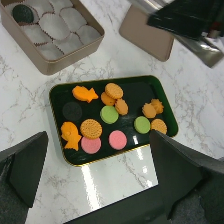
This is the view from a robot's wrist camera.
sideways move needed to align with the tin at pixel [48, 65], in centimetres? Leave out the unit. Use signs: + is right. -10.8
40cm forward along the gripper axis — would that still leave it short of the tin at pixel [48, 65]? No.
